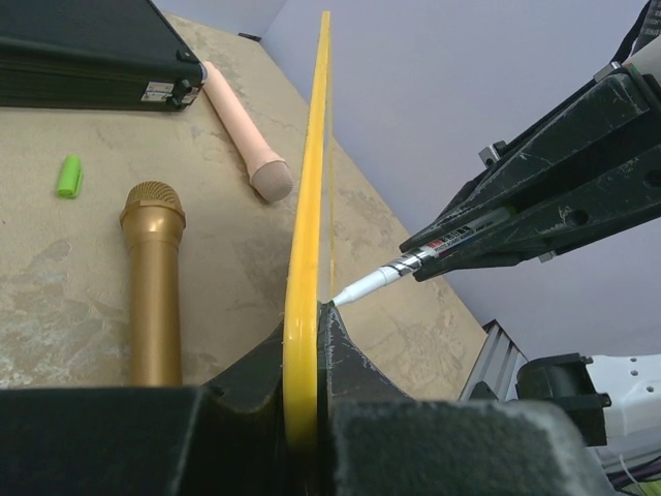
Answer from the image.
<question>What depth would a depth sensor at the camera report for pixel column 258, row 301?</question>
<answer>15.2 inches.</answer>
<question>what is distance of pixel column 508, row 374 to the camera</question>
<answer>25.3 inches.</answer>
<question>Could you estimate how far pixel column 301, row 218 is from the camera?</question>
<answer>4.0 inches.</answer>
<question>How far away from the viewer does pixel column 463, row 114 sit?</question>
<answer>26.6 inches.</answer>
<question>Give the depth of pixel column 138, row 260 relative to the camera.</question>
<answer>11.6 inches.</answer>
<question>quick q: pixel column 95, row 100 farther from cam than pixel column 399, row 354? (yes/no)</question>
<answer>No.</answer>
